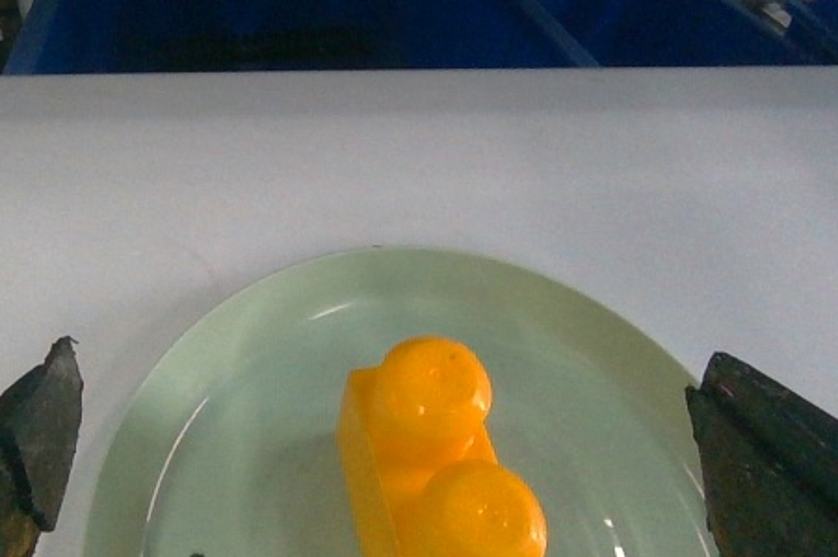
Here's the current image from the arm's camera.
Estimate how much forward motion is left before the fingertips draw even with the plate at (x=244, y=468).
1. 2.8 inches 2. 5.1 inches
1. 2.8 inches
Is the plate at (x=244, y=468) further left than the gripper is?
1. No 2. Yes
2. Yes
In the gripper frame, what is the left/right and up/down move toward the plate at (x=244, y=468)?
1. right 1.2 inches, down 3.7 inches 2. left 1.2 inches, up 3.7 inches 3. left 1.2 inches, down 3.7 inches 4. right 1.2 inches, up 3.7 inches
3. left 1.2 inches, down 3.7 inches
